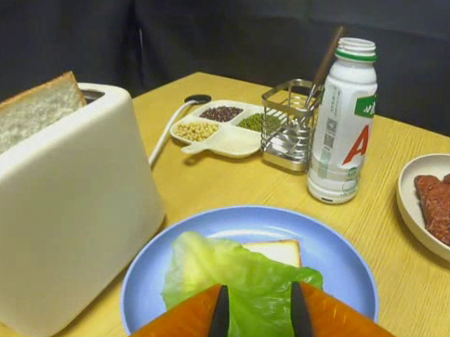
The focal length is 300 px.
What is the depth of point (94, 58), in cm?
80.0
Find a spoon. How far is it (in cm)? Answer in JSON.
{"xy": [197, 99], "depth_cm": 62.1}
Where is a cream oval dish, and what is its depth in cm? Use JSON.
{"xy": [412, 226], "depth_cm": 29.1}
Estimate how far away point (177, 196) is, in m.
0.376
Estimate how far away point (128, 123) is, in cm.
23.4
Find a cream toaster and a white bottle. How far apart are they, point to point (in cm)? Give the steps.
Cream toaster: pixel (40, 230), depth ≈ 16.9 cm
White bottle: pixel (342, 123), depth ≈ 29.5 cm
Gap in the image plane ≈ 25.8 cm
Depth gap = 29.5 − 16.9 = 12.6 cm
Straight-line distance = √(gap in the image plane² + depth gap²) = √(25.8² + 12.6²) = 28.7 cm
